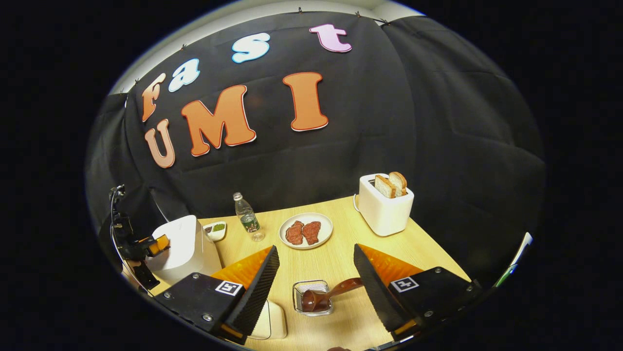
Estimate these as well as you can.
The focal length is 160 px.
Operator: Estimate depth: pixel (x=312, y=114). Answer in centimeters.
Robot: 60.7 centimeters
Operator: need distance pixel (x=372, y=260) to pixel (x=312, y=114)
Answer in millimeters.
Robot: 634 millimeters
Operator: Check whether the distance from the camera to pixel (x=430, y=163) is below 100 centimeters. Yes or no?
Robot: yes
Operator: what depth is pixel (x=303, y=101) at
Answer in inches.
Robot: 22.7 inches
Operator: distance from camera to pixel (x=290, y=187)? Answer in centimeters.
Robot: 73.8 centimeters
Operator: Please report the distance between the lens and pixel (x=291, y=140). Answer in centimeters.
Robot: 64.5 centimeters
